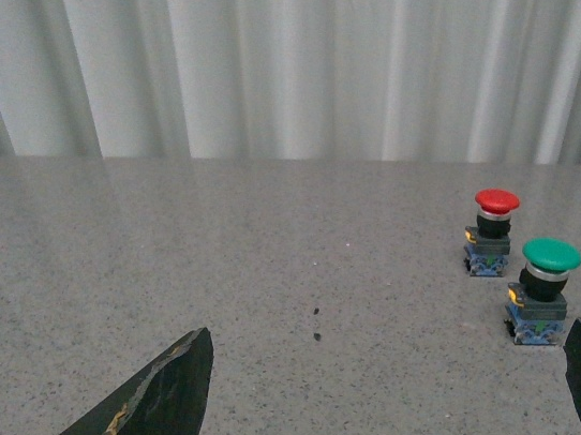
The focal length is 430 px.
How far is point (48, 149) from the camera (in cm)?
70.6
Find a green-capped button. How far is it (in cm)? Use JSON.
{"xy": [553, 255], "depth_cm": 29.1}
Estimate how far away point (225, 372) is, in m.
0.293
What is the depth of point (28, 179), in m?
0.621
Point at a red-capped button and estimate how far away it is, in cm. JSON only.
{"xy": [498, 201], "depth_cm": 36.6}
